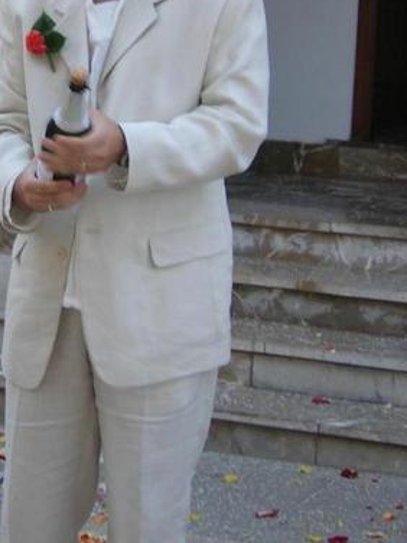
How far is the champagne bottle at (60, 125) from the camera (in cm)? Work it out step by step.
Opposite edges: (84, 72), (51, 179)
True size ≈ 18.4 cm
Size in pixels = √((84 - 51)² + (179 - 72)²) = 112 px
Focal length ≈ 2030 px
Depth = focal length · true size / size in pixels = 2030 · 18.4 / 112 = 333.5 cm
